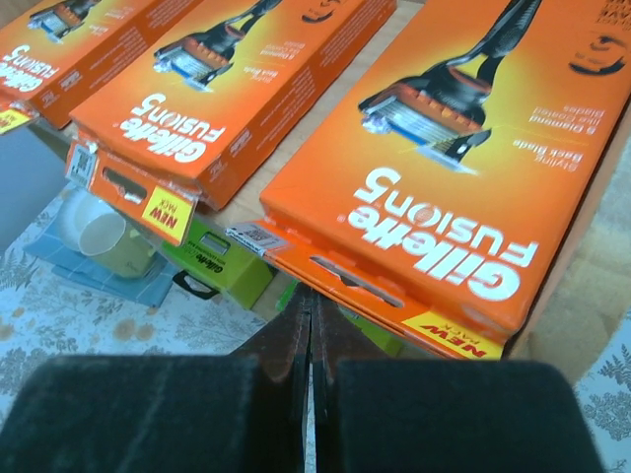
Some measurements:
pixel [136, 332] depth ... 64.2 cm
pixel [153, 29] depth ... 25.7 cm
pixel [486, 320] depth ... 11.0 cm
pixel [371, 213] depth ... 13.3 cm
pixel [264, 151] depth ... 18.5 cm
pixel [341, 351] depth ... 8.2 cm
